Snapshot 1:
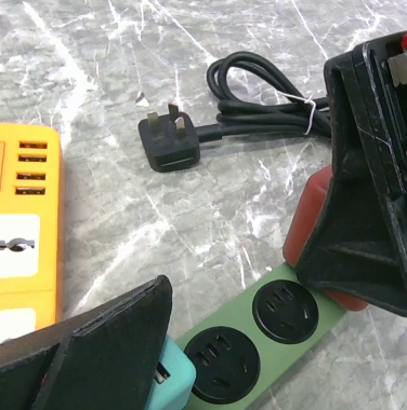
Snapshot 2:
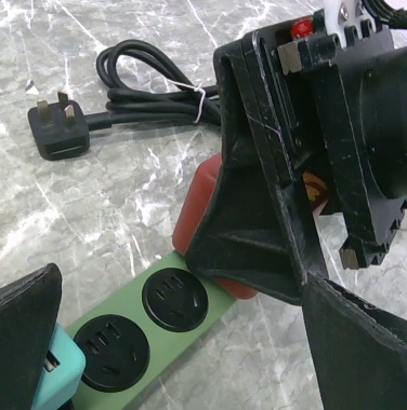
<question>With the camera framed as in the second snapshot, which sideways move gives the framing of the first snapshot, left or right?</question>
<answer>left</answer>
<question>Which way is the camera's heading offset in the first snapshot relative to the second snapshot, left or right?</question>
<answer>left</answer>
